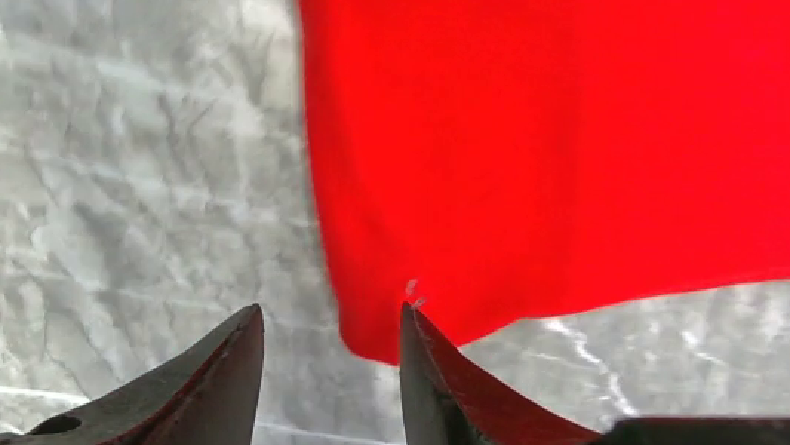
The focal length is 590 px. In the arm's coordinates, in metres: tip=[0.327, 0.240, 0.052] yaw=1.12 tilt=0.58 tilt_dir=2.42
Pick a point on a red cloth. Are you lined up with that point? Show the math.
Red cloth: at (561, 88)
Going straight down, the gripper lands at: (312, 269)
Offset right in the picture ~ 0.075 m
Offset up in the picture ~ 0.056 m
Picture right, in the arm's axes = (cos(yaw), sin(yaw)) = (cos(1.12), sin(1.12)) = (0.436, 0.900)
Picture up, in the arm's axes = (-sin(yaw), cos(yaw)) = (-0.900, 0.436)
Move = offset right * picture right + offset up * picture up = 0.075 * (0.436, 0.900) + 0.056 * (-0.900, 0.436) = (-0.018, 0.092) m
Target = tip + move = (0.327, 0.240) + (-0.018, 0.092) = (0.309, 0.332) m
Distance to move = sqrt((-0.018)**2 + 0.092**2) = 0.094 m
Lined up (within 0.02 m)? 0.094 >= 0.02, so no
